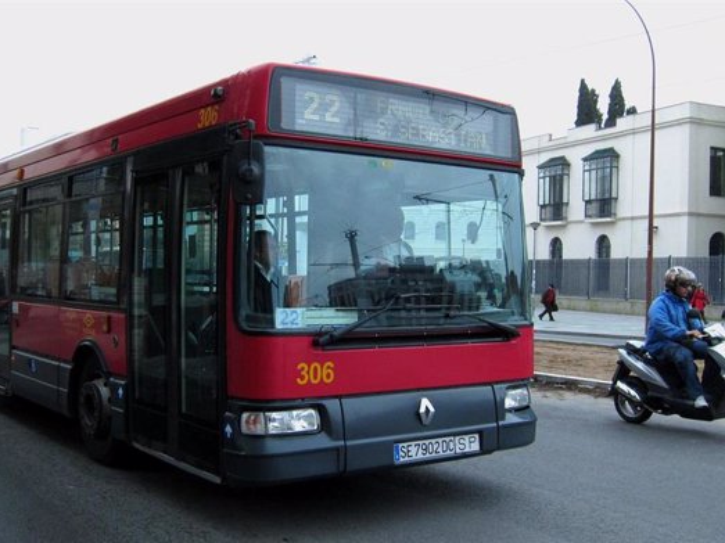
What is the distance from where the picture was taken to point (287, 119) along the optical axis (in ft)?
15.9

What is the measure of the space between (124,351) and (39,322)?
2140mm

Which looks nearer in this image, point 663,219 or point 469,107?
point 469,107

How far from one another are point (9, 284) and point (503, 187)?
228 inches

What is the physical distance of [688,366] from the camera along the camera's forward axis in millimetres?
7952

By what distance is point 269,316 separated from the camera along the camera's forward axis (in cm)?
469

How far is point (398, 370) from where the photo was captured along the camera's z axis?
5107 millimetres

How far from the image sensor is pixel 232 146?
4.85 m

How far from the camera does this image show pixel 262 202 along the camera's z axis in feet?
15.4

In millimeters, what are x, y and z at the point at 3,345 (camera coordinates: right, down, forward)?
(-4047, 836, 8808)

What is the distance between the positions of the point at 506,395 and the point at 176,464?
2.37 metres

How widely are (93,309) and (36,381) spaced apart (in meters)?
1.68

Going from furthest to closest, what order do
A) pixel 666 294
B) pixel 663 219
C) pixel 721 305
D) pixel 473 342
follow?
pixel 663 219 → pixel 721 305 → pixel 666 294 → pixel 473 342

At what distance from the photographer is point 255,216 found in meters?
4.73

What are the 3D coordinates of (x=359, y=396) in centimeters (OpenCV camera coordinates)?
(-2, 78, 494)

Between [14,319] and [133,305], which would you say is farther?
[14,319]

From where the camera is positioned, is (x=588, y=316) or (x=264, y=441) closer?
(x=264, y=441)

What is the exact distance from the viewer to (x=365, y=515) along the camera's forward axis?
5.36m

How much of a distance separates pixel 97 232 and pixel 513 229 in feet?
11.5

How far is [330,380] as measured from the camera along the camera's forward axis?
4.82m

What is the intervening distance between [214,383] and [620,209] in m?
42.0

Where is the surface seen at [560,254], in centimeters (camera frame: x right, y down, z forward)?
(1219, -107, 4906)

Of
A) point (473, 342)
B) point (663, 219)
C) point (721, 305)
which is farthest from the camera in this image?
point (663, 219)
